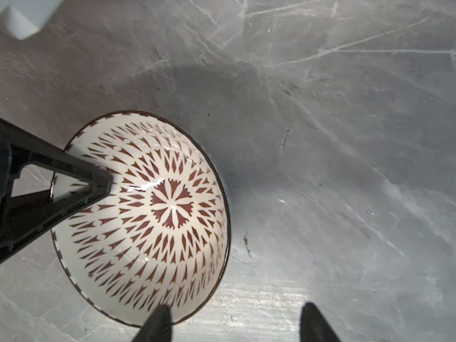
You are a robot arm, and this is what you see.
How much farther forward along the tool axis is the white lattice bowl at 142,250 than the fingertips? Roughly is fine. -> 8 cm.
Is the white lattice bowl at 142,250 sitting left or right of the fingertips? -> Left.
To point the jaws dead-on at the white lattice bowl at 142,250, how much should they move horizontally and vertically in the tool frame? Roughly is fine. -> 7 cm left, 5 cm down.
